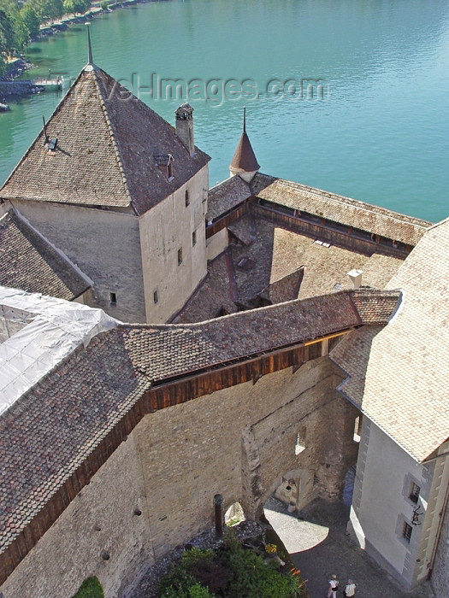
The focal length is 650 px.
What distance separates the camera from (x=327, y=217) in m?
25.0

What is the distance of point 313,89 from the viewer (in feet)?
212

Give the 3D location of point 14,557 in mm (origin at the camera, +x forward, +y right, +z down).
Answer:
(11398, -3668, 4529)

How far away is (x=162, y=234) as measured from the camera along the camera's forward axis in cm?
2131

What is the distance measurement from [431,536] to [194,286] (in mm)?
11943

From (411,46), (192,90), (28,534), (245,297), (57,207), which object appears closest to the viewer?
(28,534)

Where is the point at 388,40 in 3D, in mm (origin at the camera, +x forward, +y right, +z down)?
(79062, 19937, -31412)

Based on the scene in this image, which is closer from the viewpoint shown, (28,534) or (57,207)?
(28,534)

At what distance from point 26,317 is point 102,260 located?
515 cm

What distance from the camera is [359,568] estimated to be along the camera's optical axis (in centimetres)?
1936

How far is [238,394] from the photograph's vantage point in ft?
56.8

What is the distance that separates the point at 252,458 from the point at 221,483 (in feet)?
3.75

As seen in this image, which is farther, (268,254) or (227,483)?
(268,254)

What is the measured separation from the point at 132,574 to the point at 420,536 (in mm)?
7686

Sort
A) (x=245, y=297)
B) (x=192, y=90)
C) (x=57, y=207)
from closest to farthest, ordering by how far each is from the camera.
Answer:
(x=57, y=207), (x=245, y=297), (x=192, y=90)

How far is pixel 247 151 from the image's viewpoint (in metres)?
28.0

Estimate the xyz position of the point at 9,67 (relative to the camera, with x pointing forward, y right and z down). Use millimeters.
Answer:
(75375, -24848, -26878)

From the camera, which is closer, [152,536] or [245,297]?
[152,536]

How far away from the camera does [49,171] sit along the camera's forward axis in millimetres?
20547

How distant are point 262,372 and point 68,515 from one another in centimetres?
605

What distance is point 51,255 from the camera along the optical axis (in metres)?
21.1

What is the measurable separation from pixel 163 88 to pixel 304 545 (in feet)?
172

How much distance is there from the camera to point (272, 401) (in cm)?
1836
